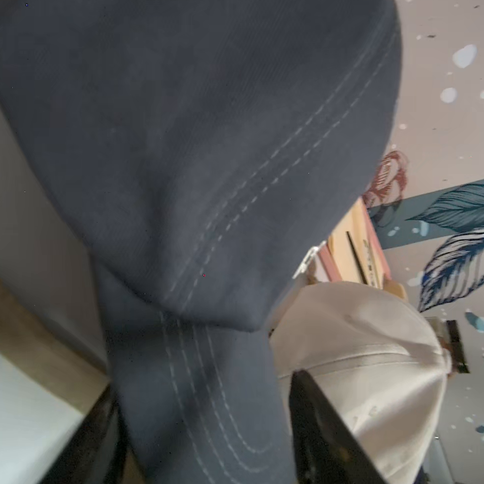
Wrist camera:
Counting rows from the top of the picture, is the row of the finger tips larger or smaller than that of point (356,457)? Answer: smaller
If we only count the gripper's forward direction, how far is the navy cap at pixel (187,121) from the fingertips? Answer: 0.007 meters
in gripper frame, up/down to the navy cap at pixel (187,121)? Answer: 0.070 meters up
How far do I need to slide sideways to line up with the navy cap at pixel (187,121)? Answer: 0.004 meters left
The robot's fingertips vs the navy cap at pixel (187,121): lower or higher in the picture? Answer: lower
